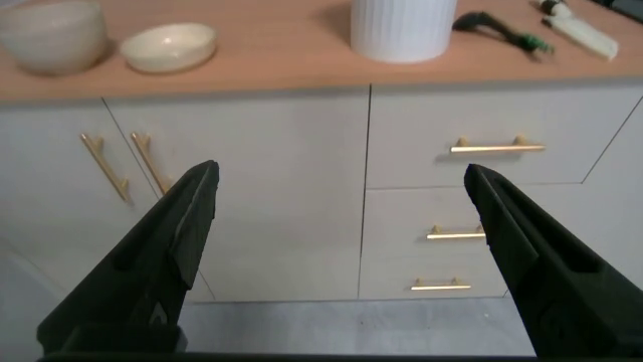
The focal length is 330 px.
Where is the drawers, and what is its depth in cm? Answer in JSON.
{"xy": [522, 121], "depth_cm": 46.7}
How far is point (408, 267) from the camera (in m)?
0.745
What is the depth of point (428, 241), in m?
0.672
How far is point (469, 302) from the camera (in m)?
0.907
